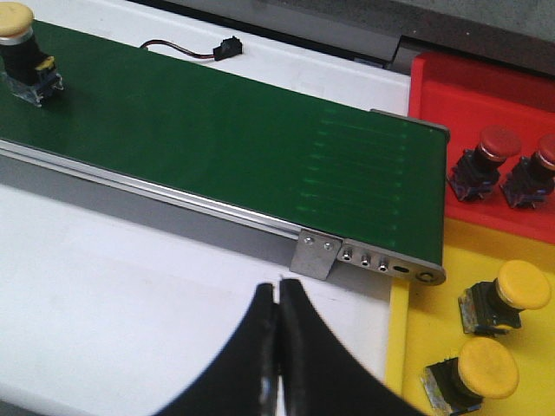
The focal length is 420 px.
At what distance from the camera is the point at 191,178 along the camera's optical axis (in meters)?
0.346

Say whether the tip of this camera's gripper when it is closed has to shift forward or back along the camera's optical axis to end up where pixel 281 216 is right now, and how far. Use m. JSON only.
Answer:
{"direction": "forward", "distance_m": 0.218}

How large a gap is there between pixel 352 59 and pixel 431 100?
0.120m

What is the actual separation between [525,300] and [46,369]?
355mm

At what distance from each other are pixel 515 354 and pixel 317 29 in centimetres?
43.4

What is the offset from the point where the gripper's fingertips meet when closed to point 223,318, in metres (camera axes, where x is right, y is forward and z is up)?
(-0.048, 0.239, -0.068)

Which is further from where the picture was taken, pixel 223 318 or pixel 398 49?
pixel 398 49

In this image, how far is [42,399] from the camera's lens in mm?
308

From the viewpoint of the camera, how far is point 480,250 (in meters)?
0.410

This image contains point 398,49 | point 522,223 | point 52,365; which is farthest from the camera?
point 398,49

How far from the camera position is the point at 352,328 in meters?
0.362

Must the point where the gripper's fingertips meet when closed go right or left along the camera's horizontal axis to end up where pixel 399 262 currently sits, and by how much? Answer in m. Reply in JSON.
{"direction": "right", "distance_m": 0.091}

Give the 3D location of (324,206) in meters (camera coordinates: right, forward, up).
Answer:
(0.036, 0.345, -0.006)

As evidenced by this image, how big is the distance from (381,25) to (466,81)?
13.2 centimetres

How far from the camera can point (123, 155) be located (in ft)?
1.154

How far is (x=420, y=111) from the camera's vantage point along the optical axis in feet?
1.715

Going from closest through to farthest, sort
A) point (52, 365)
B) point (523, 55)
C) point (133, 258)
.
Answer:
point (52, 365) < point (133, 258) < point (523, 55)

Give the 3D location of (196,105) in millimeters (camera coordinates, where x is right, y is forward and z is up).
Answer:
(-78, 396, 87)

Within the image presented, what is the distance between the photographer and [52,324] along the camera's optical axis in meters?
0.338

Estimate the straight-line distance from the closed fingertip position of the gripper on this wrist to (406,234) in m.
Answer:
0.241

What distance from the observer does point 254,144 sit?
0.376 meters

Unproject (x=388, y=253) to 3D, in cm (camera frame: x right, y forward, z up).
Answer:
(8.3, 32.5, -4.2)

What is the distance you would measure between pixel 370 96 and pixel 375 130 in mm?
149

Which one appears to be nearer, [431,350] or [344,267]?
[431,350]

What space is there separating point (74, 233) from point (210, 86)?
18.5cm

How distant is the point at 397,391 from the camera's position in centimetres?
31.3

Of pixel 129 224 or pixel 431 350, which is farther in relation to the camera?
pixel 129 224
